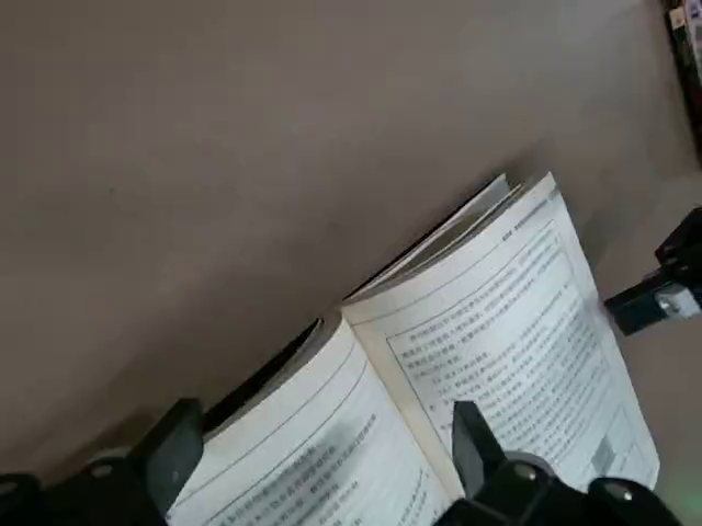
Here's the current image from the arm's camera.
> Would you say the pages at (324, 444) is less than 3.2 centimetres from the gripper's fingertips? Answer yes or no.
Yes.
